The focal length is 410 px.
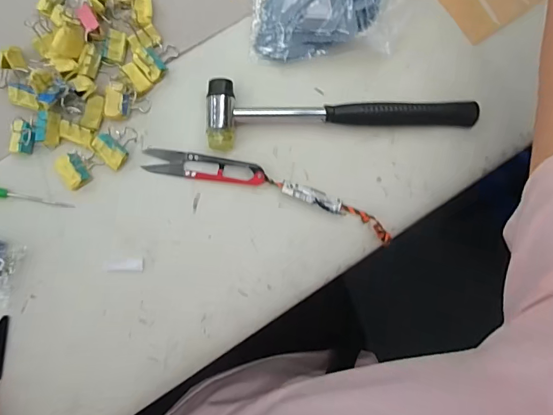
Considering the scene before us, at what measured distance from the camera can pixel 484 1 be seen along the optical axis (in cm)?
36.9

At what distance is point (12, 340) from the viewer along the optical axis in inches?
13.57

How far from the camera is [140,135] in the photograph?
0.350 metres

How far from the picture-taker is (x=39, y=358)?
1.141ft

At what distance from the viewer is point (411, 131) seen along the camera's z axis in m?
0.370

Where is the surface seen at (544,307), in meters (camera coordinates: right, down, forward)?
(0.141, 0.051, 0.221)

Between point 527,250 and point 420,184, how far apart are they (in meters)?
0.128

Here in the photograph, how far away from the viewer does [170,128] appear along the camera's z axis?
350 millimetres

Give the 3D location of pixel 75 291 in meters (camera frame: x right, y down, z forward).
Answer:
(-0.172, 0.069, 0.352)

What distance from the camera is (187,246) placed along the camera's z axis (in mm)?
357

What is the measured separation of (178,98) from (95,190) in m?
0.108

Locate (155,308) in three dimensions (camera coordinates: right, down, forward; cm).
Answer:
(-10.3, 8.4, 35.5)

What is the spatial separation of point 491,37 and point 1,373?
51.9 cm

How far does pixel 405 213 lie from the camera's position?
1.216 ft

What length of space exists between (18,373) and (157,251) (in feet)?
0.482

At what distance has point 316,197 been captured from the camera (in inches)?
14.04

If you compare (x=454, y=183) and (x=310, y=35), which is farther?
(x=454, y=183)

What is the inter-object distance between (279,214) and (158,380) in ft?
0.570

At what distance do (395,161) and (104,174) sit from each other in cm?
26.1
